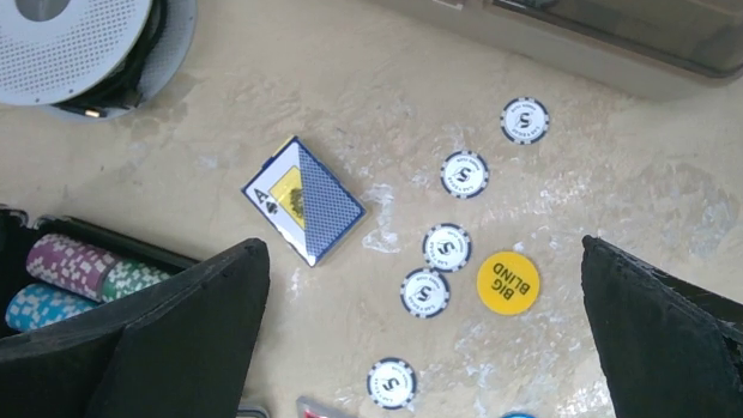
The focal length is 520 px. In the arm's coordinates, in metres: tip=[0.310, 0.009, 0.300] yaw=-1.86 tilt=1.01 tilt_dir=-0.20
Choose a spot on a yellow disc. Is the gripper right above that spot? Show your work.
Yellow disc: pixel (507, 274)
Where the gripper would land: (477, 261)
Error right in the image ≈ 0.024 m
Error up in the image ≈ -0.011 m
Image right, in the arm's axes = (cos(yaw), sin(yaw)) = (cos(-1.86), sin(-1.86)) = (-0.285, -0.958)
Image up, in the arm's axes = (-sin(yaw), cos(yaw)) = (0.958, -0.285)
Move = error right × image right + error up × image up = 0.024 × (-0.285, -0.958) + (-0.011) × (0.958, -0.285) = (-0.017, -0.020) m
New position = tip + move = (0.310, 0.009) + (-0.017, -0.020) = (0.293, -0.011) m
Length of the move = √((-0.017)² + (-0.020)²) = 0.026 m
Lined up (within 0.02 m)? 0.026 ≥ 0.02, so no
